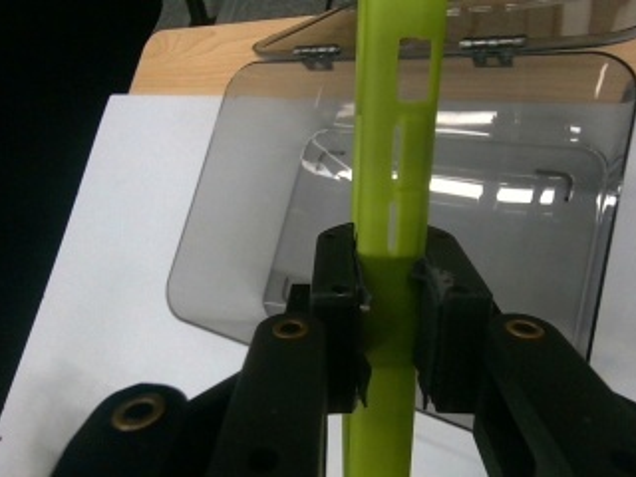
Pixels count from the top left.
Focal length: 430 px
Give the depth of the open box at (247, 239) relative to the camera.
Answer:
325 millimeters
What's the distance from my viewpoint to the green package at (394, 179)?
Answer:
86 millimeters
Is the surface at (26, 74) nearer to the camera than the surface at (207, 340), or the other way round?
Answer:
The surface at (207, 340)
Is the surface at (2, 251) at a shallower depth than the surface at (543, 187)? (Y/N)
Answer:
N
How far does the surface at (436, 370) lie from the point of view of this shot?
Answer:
78 millimeters
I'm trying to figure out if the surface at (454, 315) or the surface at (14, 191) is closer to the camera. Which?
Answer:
The surface at (454, 315)
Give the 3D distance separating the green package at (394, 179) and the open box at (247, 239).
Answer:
249 millimeters
